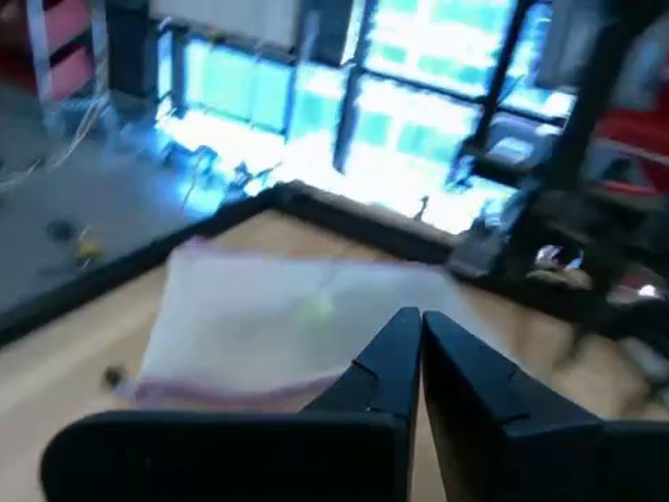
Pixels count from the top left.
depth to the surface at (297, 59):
2.98m
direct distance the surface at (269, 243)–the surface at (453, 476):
0.54m
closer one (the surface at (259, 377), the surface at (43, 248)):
the surface at (259, 377)
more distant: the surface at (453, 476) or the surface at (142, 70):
the surface at (142, 70)
